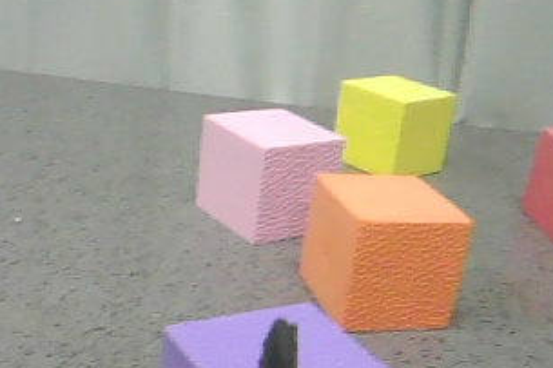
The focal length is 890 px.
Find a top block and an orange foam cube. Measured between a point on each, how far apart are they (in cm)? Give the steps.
Top block: pixel (394, 118), depth ≈ 62.3 cm
Orange foam cube: pixel (387, 240), depth ≈ 41.0 cm
Offset across the image ≈ 9.6 cm
Depth offset = 62.3 − 41.0 = 21.3 cm
Straight-line distance = √(offset across the image² + depth offset²) = √(9.6² + 21.3²) = 23.4 cm
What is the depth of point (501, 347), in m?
0.44
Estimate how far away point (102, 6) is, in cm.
76.3
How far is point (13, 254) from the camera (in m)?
0.46
